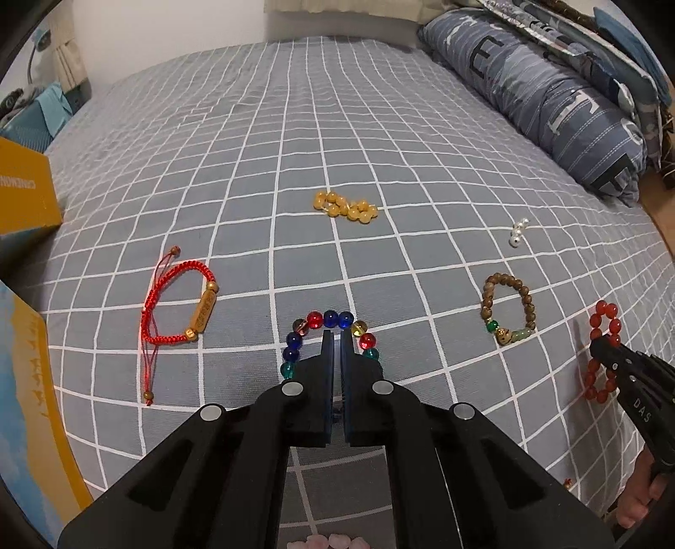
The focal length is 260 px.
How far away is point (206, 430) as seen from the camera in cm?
5.8

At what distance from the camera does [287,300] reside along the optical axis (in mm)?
166

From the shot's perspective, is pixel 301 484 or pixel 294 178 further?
pixel 294 178

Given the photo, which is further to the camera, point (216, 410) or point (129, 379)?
point (129, 379)

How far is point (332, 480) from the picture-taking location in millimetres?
109

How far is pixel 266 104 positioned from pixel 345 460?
0.509 m

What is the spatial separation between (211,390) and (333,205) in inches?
6.70

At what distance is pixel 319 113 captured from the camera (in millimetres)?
363

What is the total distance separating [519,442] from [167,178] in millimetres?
420

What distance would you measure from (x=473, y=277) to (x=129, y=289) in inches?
10.87

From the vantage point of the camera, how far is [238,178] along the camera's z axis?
243mm

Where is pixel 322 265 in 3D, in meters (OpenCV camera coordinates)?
(-0.009, -0.008, 0.183)

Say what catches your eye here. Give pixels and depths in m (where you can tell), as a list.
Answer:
- red cord bracelet (179, 306)
- multicoloured glass-bead bracelet (329, 320)
- yellow box (23, 190)
- grey checked bedsheet (295, 148): 0.284 m

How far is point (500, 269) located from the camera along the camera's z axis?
0.194m

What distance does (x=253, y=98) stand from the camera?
40.3cm

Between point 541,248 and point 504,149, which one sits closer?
point 541,248

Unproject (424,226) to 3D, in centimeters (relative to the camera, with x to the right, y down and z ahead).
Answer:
(7.7, -4.3, 21.3)

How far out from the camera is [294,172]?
0.251 m
